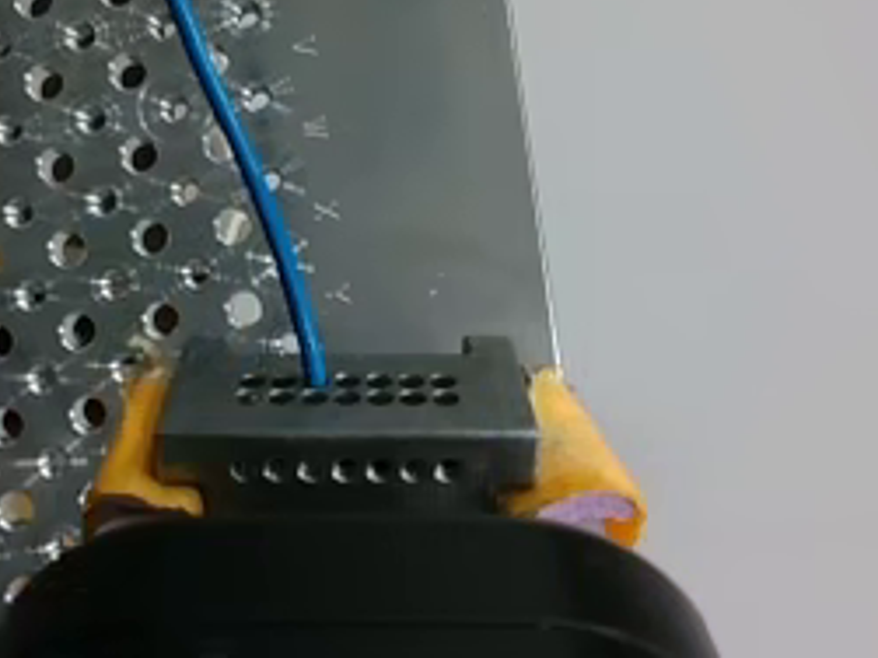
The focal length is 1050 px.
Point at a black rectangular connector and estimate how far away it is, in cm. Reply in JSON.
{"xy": [411, 439], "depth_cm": 12.0}
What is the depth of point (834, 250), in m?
0.255
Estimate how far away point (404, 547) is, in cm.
8.9
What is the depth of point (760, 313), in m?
0.255
